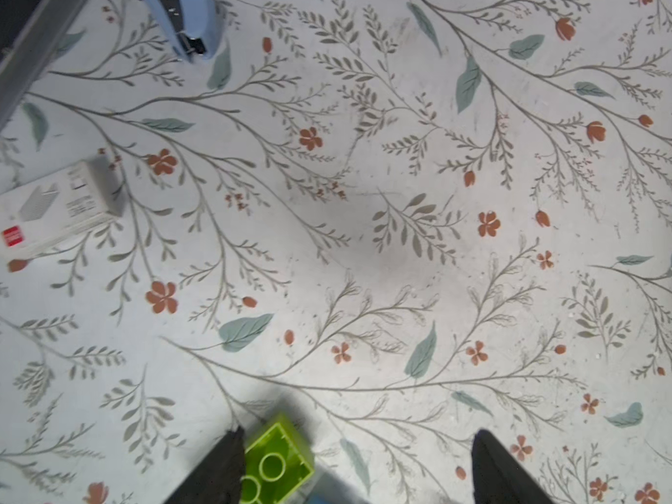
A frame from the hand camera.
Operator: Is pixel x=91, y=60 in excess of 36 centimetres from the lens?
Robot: No.
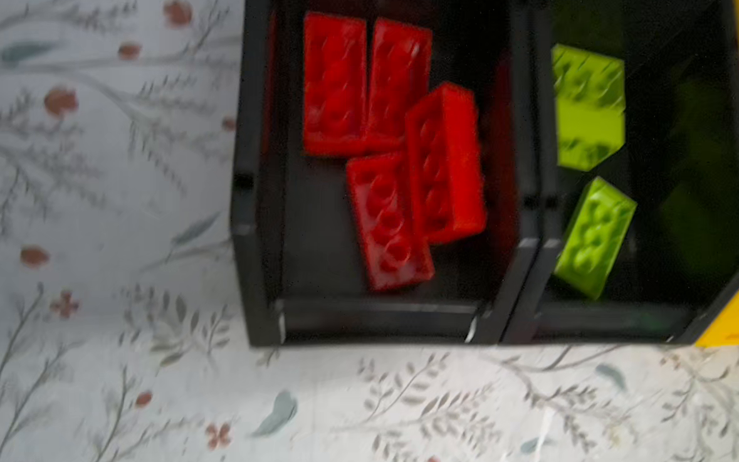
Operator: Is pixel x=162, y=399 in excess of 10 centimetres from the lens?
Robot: Yes.
